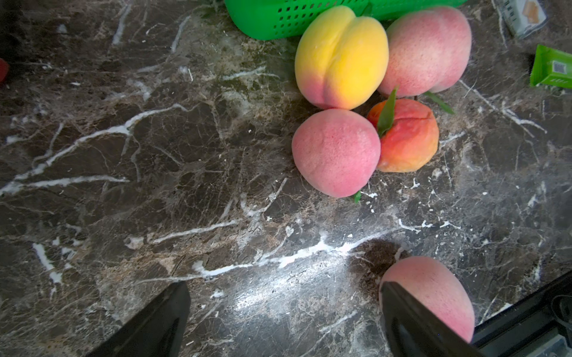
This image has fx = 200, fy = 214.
What is the projected distance from the fingertips to the basket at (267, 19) along the approach direction? (in centimetres) Round it.
16
The basket is the target. How far do I shift sideways and vertically to align? (in centimetres) Round it. Use signs: + is right and up.
-1, 13
